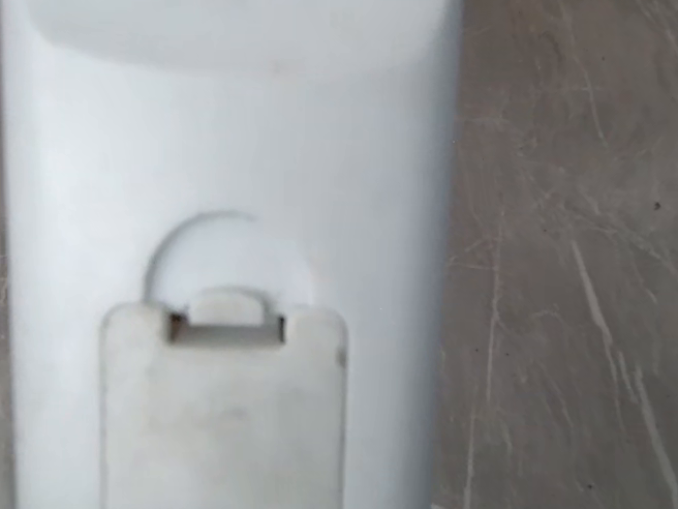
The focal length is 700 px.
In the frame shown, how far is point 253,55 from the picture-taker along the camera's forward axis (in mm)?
67

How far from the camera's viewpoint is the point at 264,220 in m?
0.069

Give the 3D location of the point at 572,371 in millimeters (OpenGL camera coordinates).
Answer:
(71, -33, -218)

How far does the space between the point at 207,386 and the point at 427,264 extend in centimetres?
2.5

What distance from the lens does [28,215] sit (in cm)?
6.9

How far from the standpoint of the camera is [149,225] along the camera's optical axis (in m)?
0.068

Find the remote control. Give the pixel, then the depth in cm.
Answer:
(217, 396), 7.0 cm

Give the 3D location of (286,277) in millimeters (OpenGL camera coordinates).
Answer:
(-6, -2, -70)

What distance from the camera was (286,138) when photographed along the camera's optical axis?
0.068 meters

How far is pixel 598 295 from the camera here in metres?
0.223

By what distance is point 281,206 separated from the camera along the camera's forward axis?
0.069 meters

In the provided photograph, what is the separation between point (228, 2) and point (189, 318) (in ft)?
0.096

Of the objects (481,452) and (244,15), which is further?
(481,452)

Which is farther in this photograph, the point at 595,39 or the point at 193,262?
the point at 595,39

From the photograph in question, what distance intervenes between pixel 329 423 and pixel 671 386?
17.3 centimetres

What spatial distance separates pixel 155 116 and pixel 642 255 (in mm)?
195

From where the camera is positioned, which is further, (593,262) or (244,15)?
(593,262)

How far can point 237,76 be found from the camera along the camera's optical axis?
6.7 cm
